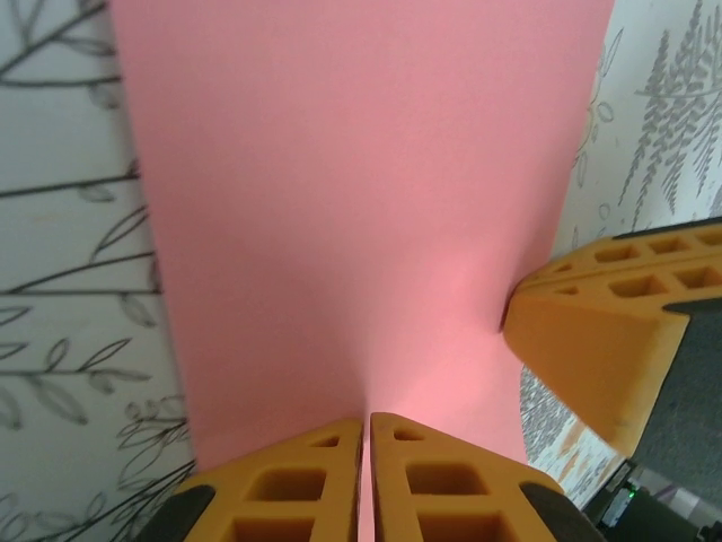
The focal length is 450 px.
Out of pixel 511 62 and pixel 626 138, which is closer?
pixel 511 62

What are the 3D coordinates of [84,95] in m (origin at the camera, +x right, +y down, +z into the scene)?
(-0.025, -0.016, 0.041)

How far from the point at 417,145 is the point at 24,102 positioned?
0.170 ft

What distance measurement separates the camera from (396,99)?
0.065 metres

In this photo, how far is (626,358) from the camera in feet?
0.294

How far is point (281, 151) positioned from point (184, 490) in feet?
0.162

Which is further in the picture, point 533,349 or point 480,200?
point 533,349

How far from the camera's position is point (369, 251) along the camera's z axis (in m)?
0.074

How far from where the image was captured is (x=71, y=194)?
0.143ft

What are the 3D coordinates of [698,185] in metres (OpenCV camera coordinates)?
(0.153, -0.038, 0.196)

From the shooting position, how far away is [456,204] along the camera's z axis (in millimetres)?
85

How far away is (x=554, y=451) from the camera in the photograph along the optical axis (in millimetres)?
216

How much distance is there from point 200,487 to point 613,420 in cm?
8.4

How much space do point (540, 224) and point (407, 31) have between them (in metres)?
0.067

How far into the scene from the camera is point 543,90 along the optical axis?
0.089m

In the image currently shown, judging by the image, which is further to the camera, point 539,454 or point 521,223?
point 539,454

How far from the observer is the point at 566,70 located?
0.300ft
